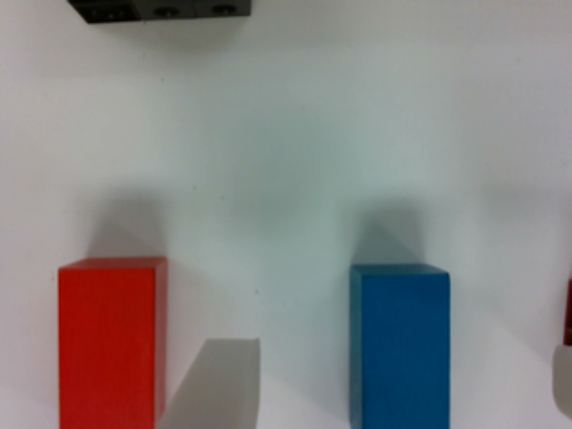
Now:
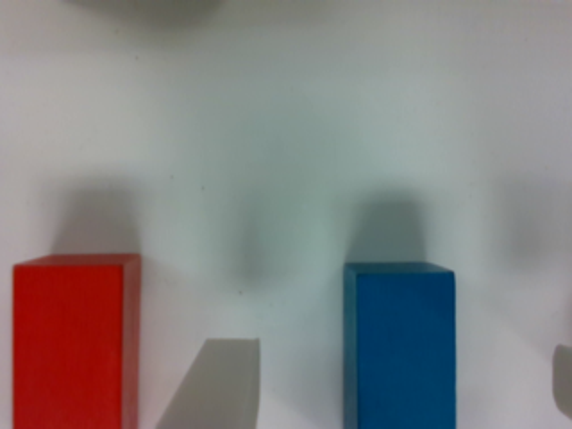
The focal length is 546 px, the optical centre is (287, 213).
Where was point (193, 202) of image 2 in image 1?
[213, 210]
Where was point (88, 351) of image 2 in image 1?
[124, 344]
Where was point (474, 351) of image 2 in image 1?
[468, 344]
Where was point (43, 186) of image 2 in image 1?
[79, 197]
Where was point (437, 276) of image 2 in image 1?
[433, 277]
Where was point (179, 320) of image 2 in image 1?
[201, 317]
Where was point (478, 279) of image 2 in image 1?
[472, 279]
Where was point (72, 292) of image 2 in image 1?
[110, 292]
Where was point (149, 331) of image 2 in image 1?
[174, 326]
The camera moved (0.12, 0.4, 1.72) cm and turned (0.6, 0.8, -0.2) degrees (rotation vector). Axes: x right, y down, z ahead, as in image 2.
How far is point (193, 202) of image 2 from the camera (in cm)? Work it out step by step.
Same point in image 1: (213, 210)
Lens distortion: small
Corrected for the turn = (213, 210) rotated by (-0.6, -0.8, 0.2) degrees = (205, 215)
Shift in y = 215 − 202 = 13 px
Pixels from centre = 215 − 213 = 2 px
Depth = (focal length × move down − pixels from centre × move ahead) / shift = (546 × 0.4 − 2 × 1.72) / 13 = (218.4 − 3.44) / 13 = 214.96 / 13 = 16.5 cm
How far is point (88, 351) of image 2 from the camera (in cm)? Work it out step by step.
Same point in image 1: (124, 344)
Lens distortion: small
Corrected for the turn = (124, 344) rotated by (-0.6, -0.8, 0.2) degrees = (115, 350)
Shift in x = 115 − 88 = 27 px
Pixels from centre = 115 − 287 = -172 px
Depth = (focal length × move right − pixels from centre × move ahead) / shift = (546 × 0.12 − (-172) × 1.72) / 27 = (65.52 − (-295.84)) / 27 = 361.36 / 27 = 13.4 cm
